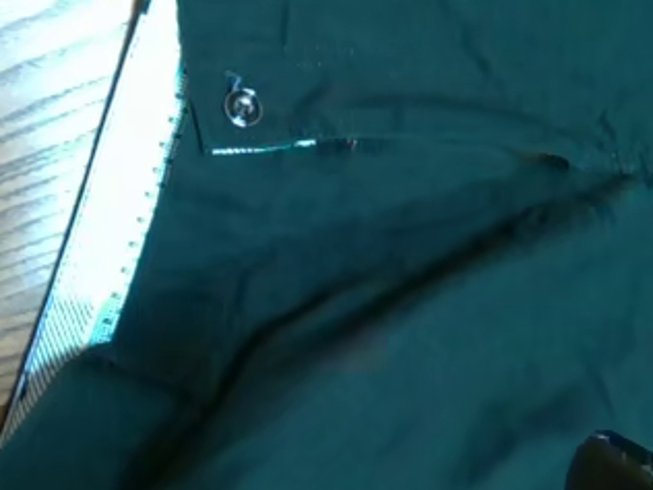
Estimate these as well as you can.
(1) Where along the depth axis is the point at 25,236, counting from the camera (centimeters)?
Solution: 23.7 centimeters
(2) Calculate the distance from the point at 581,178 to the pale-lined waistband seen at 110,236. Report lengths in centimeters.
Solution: 22.2 centimeters
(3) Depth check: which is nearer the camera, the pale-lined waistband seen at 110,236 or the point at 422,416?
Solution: The pale-lined waistband seen at 110,236
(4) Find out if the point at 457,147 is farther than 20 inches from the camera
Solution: No
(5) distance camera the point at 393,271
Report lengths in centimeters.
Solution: 29.5 centimeters
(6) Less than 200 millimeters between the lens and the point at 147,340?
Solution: No
